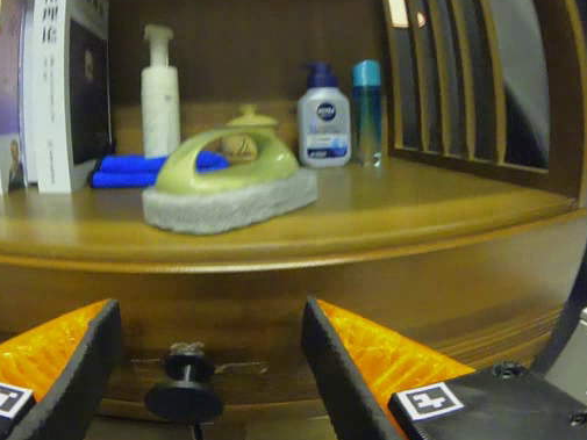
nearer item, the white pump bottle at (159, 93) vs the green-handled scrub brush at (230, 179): the green-handled scrub brush
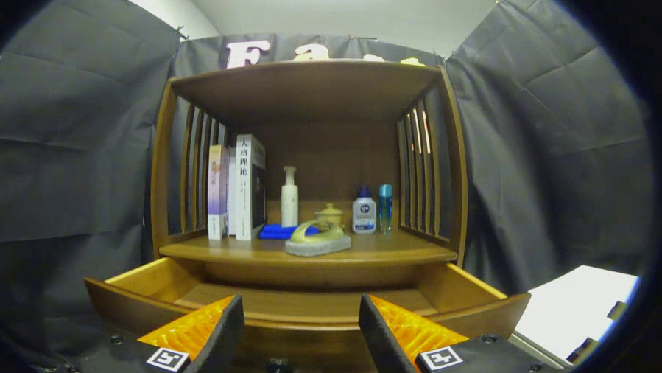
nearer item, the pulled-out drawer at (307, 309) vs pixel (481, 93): the pulled-out drawer at (307, 309)
